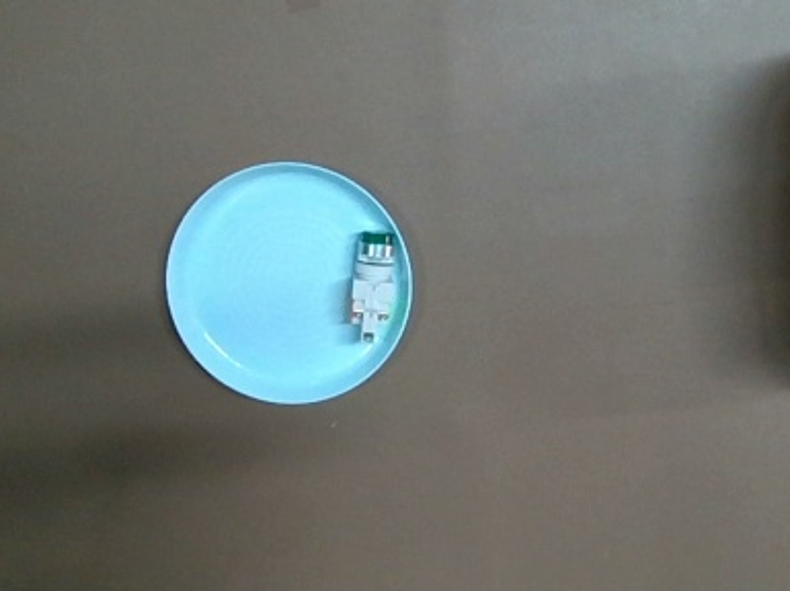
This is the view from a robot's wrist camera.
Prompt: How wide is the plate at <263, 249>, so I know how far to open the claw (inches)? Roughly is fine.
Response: 7 in

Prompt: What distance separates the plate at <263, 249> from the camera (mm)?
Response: 607 mm

